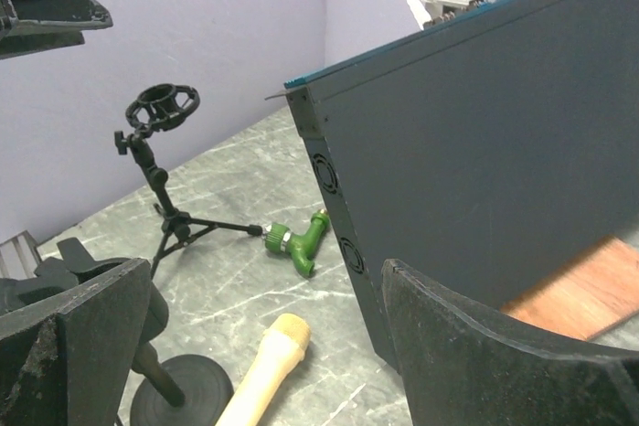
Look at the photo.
### Does the shock-mount stand @ (154, 101) appear somewhere other than right of the photo's centre?
Yes.

### Which way should the wrist camera pan, left or right, to push the shock-mount stand @ (154, 101) out of the image soonest?
Right.

